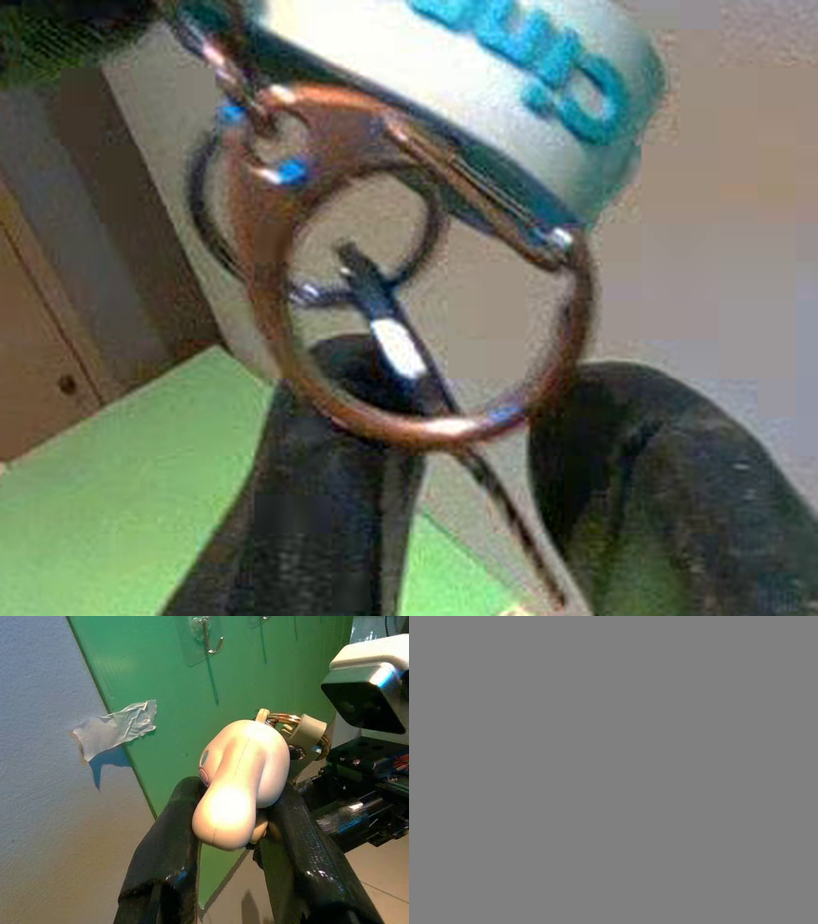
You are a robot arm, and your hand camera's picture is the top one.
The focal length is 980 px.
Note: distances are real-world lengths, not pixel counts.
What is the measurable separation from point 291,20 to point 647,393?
1.69 inches

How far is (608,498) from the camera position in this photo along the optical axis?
0.255 feet

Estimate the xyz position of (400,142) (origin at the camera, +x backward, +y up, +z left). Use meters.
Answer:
(-0.083, 0.014, 0.001)

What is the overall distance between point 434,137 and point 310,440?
0.090 ft

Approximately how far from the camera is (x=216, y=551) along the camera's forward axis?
0.069 m

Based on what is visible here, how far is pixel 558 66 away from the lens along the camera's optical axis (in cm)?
8.2

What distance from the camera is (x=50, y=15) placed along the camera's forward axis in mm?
86

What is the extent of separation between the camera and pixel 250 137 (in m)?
0.083

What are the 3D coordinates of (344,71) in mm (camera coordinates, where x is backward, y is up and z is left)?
(-81, 19, 5)

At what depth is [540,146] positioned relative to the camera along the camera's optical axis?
8.2cm

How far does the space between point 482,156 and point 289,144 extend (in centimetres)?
1.6

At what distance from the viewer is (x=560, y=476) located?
0.085m

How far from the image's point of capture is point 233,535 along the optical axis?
0.226 feet

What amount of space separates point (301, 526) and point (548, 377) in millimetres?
29

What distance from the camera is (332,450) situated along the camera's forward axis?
0.077 meters

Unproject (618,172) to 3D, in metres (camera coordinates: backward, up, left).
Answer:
(-0.086, 0.012, -0.018)
